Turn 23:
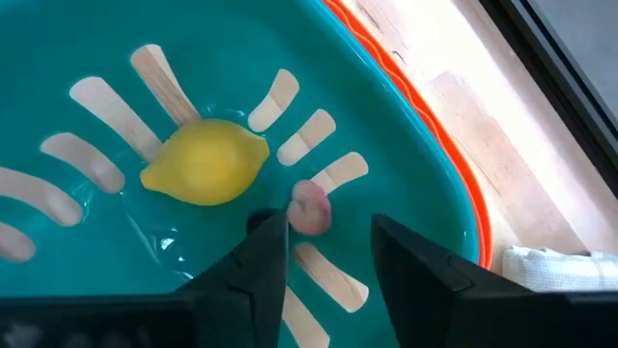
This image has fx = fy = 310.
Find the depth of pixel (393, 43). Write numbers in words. Twenty-two centimetres
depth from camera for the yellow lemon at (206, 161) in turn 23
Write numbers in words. Fourteen centimetres
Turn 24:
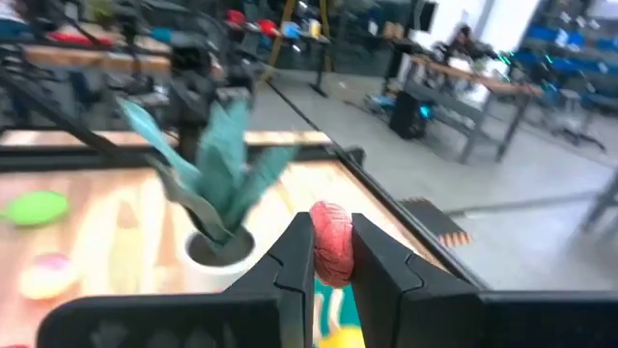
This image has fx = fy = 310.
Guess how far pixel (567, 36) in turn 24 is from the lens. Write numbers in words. Three hundred seventy-one centimetres
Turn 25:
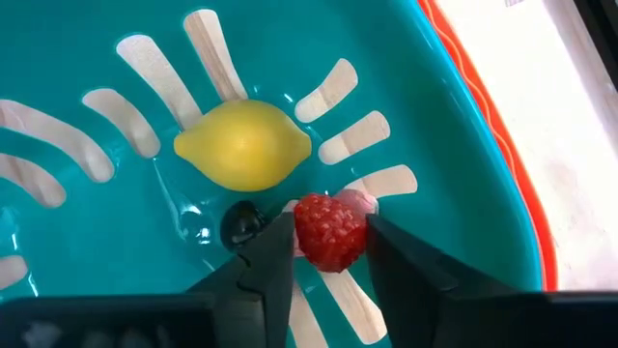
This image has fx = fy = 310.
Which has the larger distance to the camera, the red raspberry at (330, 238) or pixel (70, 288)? Pixel (70, 288)
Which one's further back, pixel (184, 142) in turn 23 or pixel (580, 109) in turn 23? Pixel (580, 109) in turn 23
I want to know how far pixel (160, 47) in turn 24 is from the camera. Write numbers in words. One hundred fifty-eight centimetres
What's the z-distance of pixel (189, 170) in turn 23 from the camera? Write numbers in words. Fourteen centimetres
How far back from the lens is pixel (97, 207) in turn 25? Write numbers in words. Sixteen centimetres
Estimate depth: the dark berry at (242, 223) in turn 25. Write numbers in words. Sixteen centimetres
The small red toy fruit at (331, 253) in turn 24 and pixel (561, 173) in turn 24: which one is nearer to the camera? The small red toy fruit at (331, 253) in turn 24
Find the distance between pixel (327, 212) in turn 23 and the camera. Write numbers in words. Eighteen centimetres
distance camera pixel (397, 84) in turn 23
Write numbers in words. Twelve centimetres
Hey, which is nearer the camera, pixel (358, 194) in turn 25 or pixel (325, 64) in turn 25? Pixel (325, 64) in turn 25
